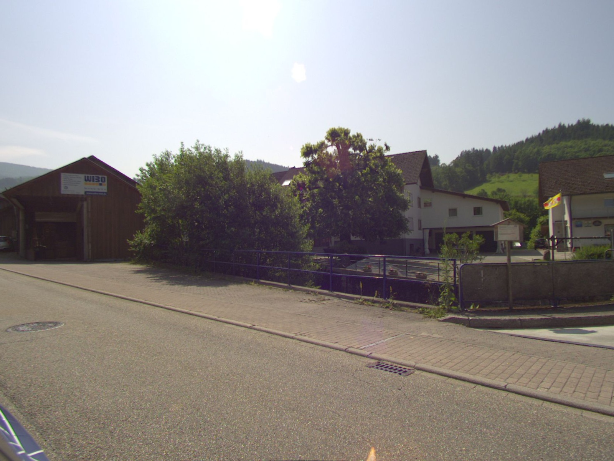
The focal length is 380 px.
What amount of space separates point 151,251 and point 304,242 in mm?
11264

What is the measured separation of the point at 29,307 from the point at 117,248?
23.6m

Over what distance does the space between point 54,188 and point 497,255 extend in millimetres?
45107

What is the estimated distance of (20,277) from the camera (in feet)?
51.2

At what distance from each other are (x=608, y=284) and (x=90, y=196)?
1244 inches

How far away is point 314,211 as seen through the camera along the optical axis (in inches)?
1248

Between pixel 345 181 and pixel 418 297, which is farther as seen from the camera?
pixel 345 181

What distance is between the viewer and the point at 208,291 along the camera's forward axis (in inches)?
448

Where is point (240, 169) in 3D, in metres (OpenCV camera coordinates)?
(-2.96, -2.62, 17.07)

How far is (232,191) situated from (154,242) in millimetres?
10862

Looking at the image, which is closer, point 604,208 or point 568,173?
point 604,208

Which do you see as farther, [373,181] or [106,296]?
[373,181]

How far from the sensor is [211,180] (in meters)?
16.1

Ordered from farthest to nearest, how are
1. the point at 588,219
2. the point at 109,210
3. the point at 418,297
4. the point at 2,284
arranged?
the point at 588,219, the point at 109,210, the point at 418,297, the point at 2,284

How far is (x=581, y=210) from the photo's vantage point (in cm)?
4307

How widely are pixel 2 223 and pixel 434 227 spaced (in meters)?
49.0

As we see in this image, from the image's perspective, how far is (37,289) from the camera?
1193cm

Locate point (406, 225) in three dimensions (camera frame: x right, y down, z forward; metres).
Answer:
(8.80, -0.45, 33.75)

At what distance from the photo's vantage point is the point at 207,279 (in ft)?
49.8

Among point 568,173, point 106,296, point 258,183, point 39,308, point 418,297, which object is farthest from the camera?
point 568,173

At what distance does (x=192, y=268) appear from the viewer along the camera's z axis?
19.0 metres

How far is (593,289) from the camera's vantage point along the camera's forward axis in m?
7.94

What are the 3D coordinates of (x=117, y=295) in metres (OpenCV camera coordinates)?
(-5.14, 1.70, 10.41)
